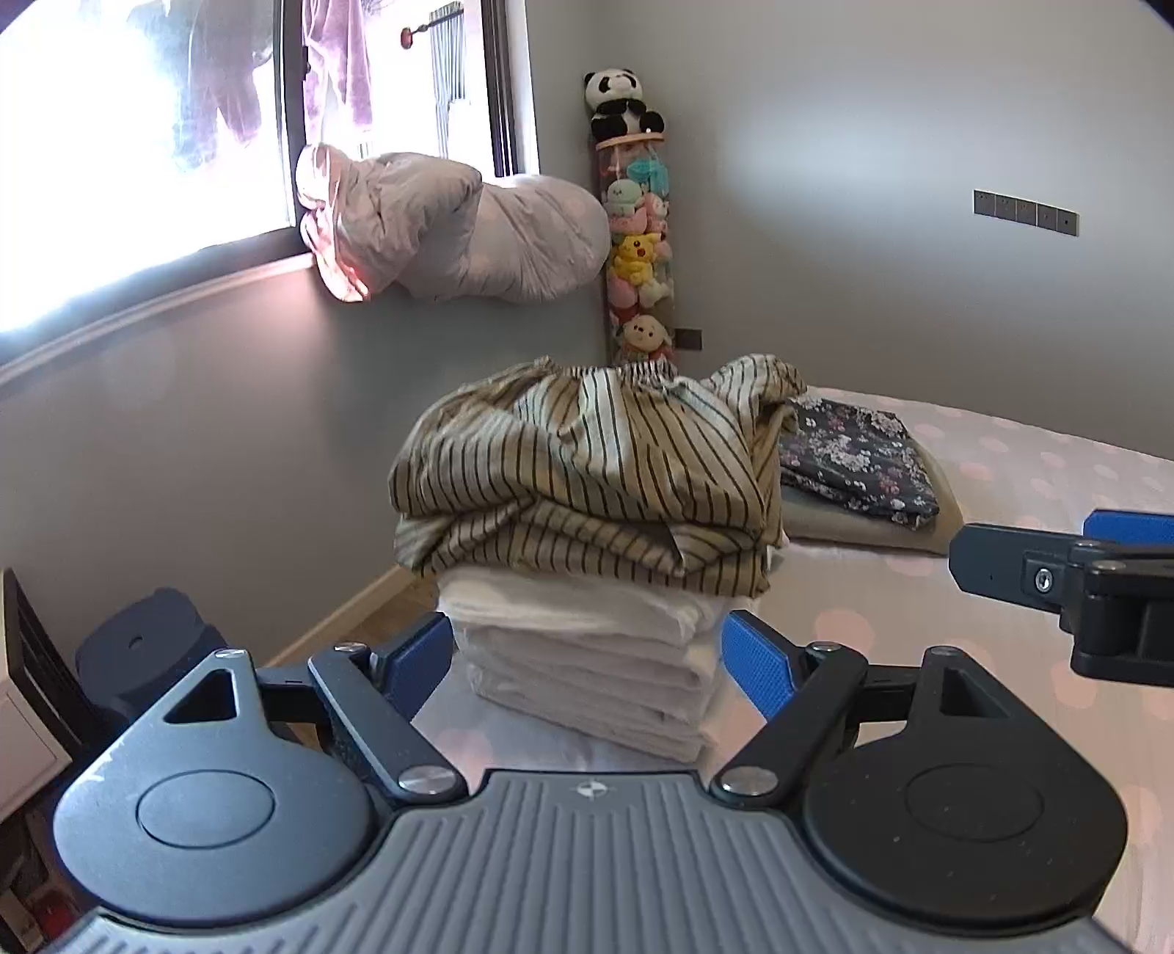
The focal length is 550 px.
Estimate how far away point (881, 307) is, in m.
1.681
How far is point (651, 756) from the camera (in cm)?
43.1
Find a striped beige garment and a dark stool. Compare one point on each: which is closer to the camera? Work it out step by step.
Striped beige garment: pixel (642, 475), depth ≈ 34.6 cm
Dark stool: pixel (152, 641), depth ≈ 61.1 cm
Comparison: 34.6 < 61.1
Closer: striped beige garment
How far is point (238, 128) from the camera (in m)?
0.843
